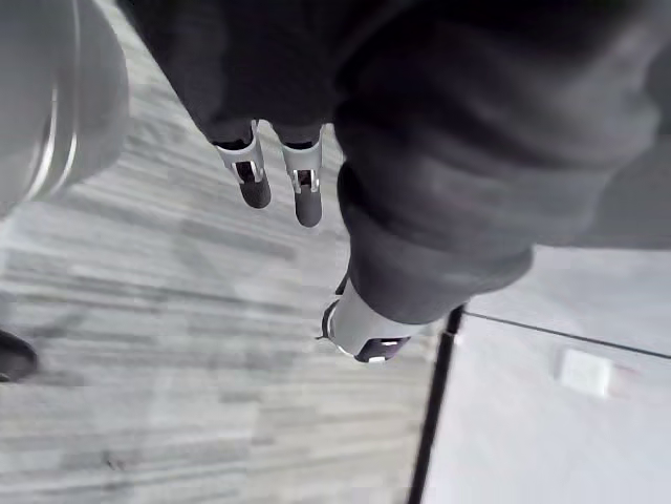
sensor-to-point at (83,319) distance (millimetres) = 483
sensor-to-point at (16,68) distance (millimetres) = 115
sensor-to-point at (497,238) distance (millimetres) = 67
